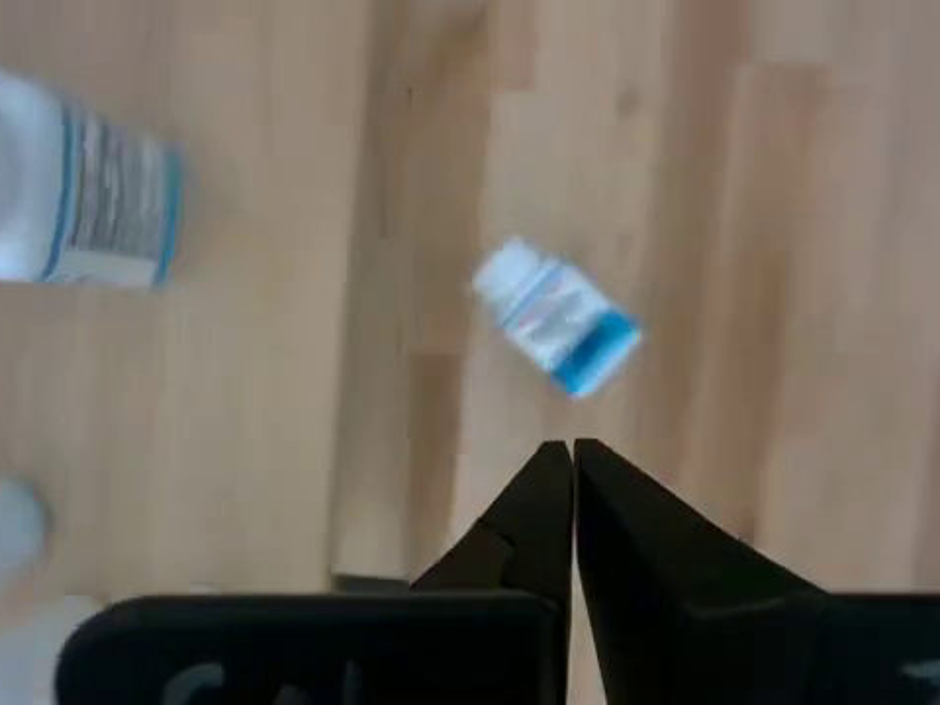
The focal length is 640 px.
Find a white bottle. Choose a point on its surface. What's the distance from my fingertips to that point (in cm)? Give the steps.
Where the fingertips would meet: at (568, 469), depth ≈ 11.0 cm
White bottle: at (30, 196), depth ≈ 14.4 cm
Ahead = object depth - fingertip depth = 14.4 - 11.0 = 3.4 cm
Right of the fingertips ≈ -12.0 cm
Down from the fingertips ≈ -5.6 cm
Total distance = √(ahead² + right² + down²) = √(3.4² + (-12.0)² + (-5.6)²) = 13.7 cm
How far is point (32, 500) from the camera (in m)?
0.21
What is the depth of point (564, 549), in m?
0.07
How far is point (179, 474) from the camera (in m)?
0.21
